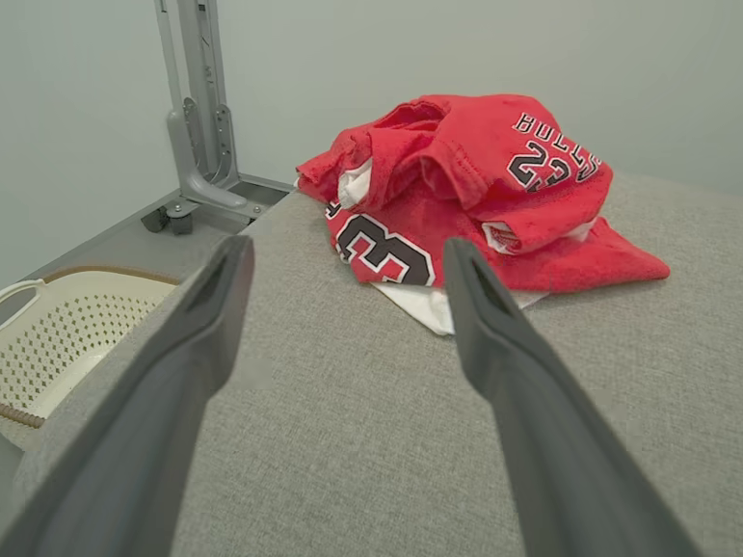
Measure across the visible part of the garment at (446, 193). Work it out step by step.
Actual size ≈ 20.5 cm
Edge pixels: (305, 193), (606, 193)
Size in the image = 606 - 305 = 301 px
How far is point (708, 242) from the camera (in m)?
0.34
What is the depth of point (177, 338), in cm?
7.7
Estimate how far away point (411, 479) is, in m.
0.21
